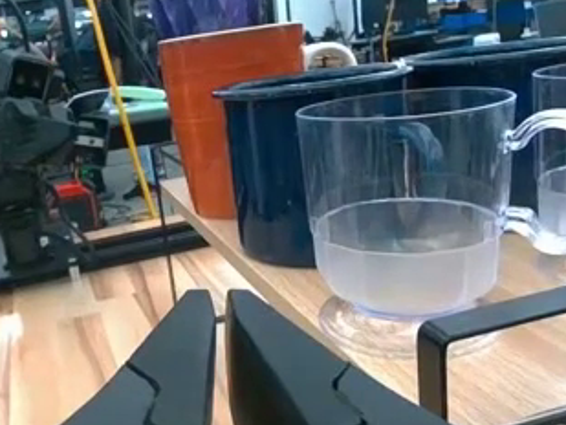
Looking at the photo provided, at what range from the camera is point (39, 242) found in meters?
0.698

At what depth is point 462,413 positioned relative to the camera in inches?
7.01

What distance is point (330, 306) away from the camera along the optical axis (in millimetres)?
253

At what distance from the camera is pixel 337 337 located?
225 mm

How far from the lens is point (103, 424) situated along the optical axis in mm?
58

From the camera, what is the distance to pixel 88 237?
807 millimetres

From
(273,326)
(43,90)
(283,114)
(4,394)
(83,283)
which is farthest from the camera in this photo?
(83,283)

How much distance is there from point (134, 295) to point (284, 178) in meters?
0.412

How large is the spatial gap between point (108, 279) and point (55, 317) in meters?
0.105

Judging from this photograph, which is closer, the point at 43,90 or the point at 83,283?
the point at 43,90

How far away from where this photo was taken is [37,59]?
0.580 m

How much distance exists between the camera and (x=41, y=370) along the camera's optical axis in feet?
1.624

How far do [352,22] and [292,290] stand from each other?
4.488 m

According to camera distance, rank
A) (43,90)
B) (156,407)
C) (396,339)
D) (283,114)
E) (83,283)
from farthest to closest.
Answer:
(83,283)
(43,90)
(283,114)
(396,339)
(156,407)

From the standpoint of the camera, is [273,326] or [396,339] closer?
[273,326]

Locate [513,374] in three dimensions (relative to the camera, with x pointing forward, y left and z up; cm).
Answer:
(19.3, -6.8, -4.9)

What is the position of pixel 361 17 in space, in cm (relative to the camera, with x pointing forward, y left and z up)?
(442.9, -54.3, 140.2)

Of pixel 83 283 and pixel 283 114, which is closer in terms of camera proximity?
pixel 283 114

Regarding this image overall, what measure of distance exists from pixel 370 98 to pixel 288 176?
0.051m

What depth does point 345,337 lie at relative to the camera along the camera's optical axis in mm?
225

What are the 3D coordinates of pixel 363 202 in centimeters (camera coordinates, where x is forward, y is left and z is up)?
(21.7, -2.7, 0.4)

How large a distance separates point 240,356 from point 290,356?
1.4 centimetres
